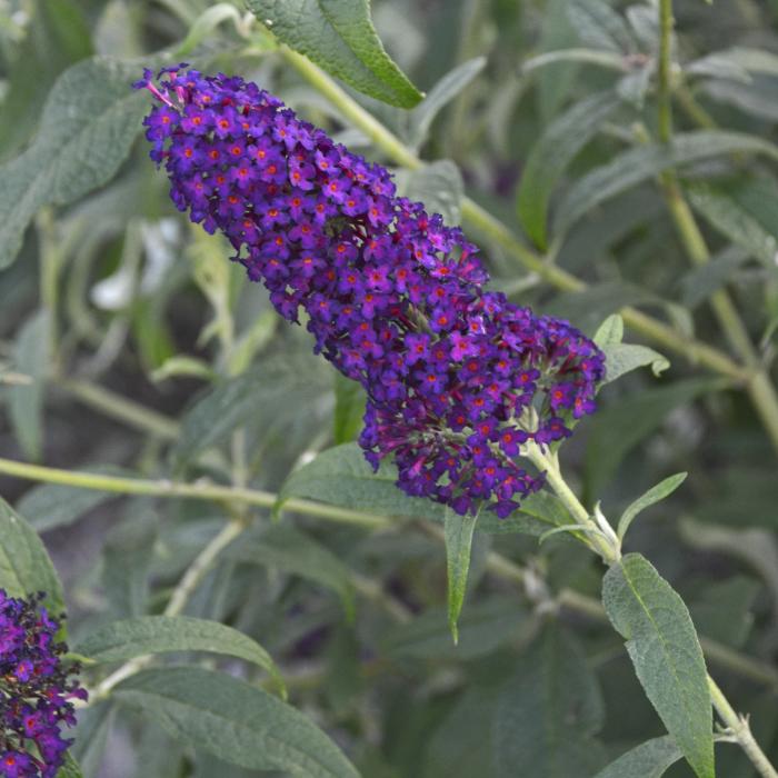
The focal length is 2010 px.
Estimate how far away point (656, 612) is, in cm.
52.3
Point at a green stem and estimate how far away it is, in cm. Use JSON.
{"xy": [502, 232], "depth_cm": 70.6}
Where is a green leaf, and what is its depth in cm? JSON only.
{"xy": [389, 499], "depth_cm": 56.6}
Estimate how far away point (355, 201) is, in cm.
50.5
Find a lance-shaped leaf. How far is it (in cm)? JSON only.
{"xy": [233, 722], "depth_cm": 57.5}
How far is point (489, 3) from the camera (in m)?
0.941
